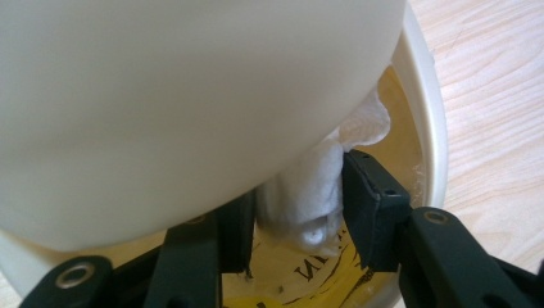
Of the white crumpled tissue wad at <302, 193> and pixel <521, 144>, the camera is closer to the white crumpled tissue wad at <302, 193>.
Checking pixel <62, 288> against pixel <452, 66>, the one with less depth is pixel <62, 288>.
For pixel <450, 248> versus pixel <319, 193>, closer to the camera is pixel <450, 248>.
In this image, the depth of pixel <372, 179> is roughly 79 mm.
